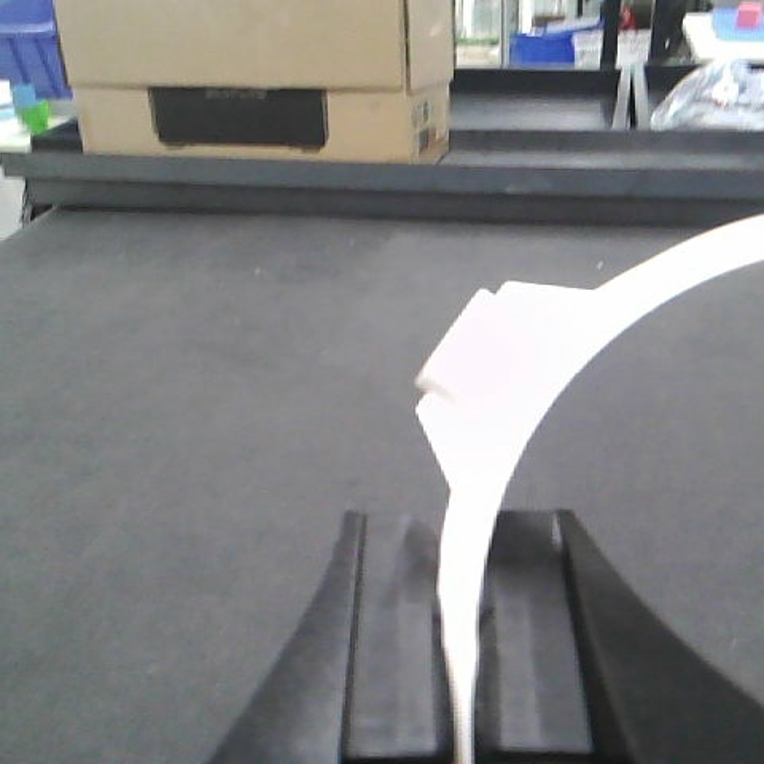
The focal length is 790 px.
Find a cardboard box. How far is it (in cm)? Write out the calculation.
Position in the image: (343, 126)
Opposite edges: (80, 126), (448, 123)
Span in the image = √((448 − 80)² + (126 − 123)²) = 368 px
True span ≈ 49.5 cm
Distance from the camera = focal length × true span / span in the image = 790 × 49.5 / 368 = 106.3 cm
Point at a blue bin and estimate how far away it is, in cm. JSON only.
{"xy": [3, 40], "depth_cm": 163.6}
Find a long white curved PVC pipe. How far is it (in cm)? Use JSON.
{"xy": [516, 346], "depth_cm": 18.9}
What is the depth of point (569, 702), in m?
0.079
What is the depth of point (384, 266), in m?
0.931
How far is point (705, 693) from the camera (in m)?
0.074
